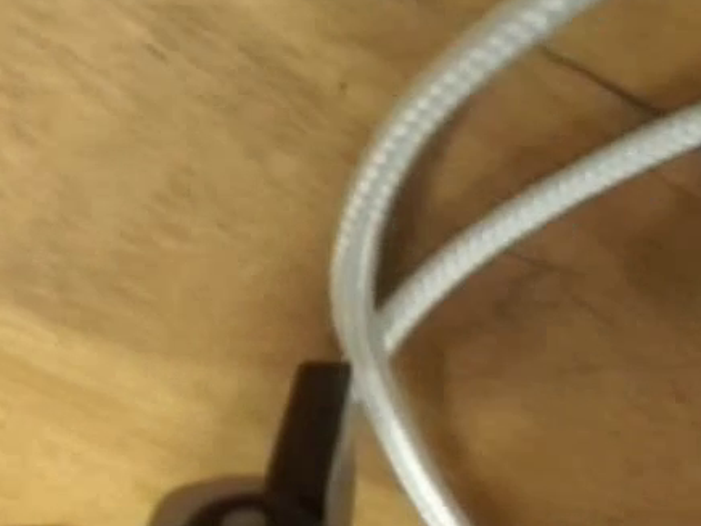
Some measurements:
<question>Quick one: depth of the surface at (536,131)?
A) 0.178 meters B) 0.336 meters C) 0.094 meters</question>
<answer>A</answer>
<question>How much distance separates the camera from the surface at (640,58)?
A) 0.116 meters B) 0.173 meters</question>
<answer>B</answer>
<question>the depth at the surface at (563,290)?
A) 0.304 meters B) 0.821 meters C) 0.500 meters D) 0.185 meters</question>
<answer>D</answer>
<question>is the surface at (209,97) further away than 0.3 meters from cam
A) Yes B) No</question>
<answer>B</answer>
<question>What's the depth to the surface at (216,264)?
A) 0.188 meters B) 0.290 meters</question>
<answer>A</answer>
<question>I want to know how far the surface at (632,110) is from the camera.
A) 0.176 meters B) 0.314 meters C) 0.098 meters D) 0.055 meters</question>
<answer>A</answer>
